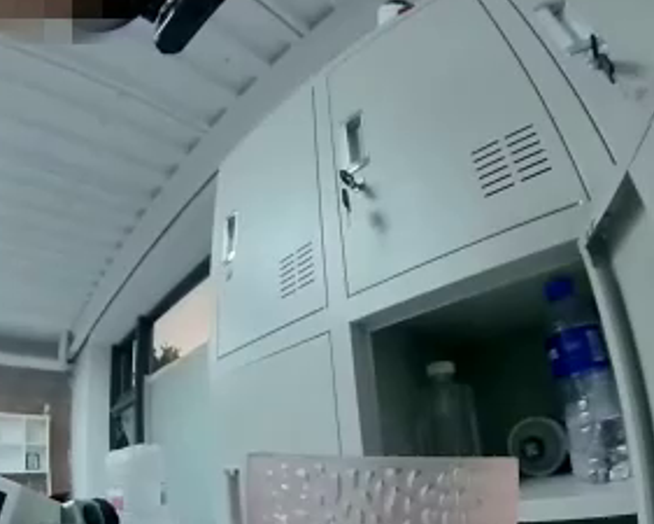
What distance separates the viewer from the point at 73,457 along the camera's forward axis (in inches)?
121.14

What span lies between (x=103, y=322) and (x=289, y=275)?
11.236 ft

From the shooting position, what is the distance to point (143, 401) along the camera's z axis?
2678 mm

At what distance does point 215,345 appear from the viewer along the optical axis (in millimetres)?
579

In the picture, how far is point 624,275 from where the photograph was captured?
19.9cm

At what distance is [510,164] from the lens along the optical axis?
0.315 m

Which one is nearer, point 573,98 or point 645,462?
point 645,462

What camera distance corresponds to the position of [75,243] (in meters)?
2.516

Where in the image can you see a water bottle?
[580, 383]

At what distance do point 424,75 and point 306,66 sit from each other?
1.267 m

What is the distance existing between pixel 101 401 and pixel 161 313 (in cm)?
131.9

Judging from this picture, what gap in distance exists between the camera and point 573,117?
0.938 ft

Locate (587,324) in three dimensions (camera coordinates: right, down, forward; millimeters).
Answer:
(271, 51, 307)

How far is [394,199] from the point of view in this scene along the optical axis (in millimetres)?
402

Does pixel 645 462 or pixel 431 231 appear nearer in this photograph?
pixel 645 462

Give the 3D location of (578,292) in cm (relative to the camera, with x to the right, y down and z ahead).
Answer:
(27.9, 1.9, 34.0)

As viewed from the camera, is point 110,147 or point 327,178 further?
point 110,147

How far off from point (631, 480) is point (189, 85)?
206.6 centimetres
